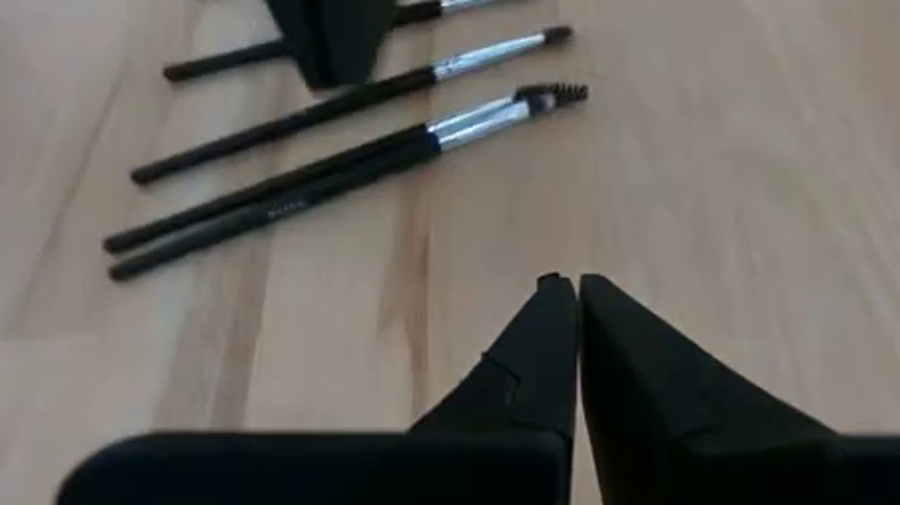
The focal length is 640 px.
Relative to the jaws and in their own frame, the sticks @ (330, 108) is 71 mm to the left, 5 mm up and 116 mm forward.
